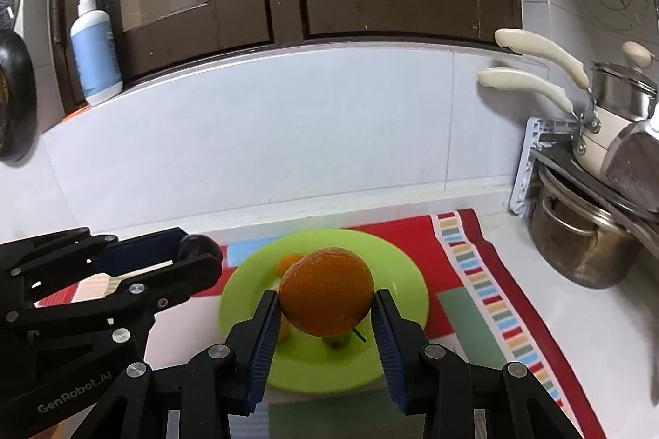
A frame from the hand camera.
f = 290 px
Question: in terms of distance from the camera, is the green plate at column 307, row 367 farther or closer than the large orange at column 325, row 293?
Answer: farther

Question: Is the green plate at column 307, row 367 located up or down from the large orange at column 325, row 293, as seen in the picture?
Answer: down

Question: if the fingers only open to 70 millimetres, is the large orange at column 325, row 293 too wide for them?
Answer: no

